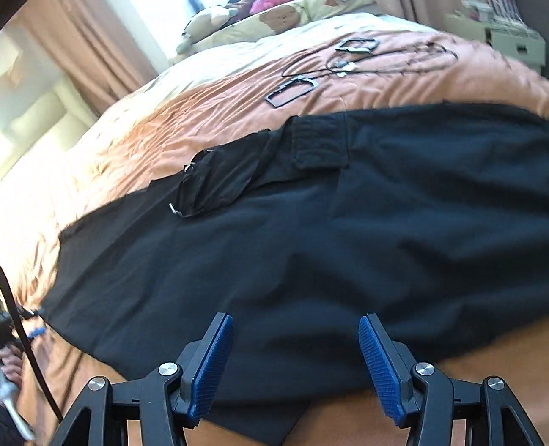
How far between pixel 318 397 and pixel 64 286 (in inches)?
18.48

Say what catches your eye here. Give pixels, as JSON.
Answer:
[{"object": "pants", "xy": [341, 236]}, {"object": "flapped cargo pocket", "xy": [319, 144]}, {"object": "buckle", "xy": [175, 209]}]

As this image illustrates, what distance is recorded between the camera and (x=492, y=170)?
6.59 inches

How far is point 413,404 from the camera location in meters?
0.06

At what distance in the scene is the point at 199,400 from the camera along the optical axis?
6.5cm

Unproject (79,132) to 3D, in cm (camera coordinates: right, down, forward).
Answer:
(-118.1, -57.8, 125.7)

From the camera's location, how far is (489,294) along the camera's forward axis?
0.430 ft

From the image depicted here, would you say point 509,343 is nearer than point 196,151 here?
Yes

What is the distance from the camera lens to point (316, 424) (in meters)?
0.13

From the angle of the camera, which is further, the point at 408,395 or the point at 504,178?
the point at 504,178

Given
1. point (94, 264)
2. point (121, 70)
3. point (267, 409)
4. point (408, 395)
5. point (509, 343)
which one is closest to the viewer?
point (408, 395)

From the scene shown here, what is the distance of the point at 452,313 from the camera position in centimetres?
13.9

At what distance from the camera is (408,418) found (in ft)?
0.17

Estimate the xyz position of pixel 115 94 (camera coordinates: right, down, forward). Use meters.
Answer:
(-0.901, -0.747, 1.208)

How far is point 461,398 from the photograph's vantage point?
0.05m

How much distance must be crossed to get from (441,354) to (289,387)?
0.335 feet

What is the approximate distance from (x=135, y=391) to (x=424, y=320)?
16.3cm

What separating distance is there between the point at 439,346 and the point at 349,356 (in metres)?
0.06
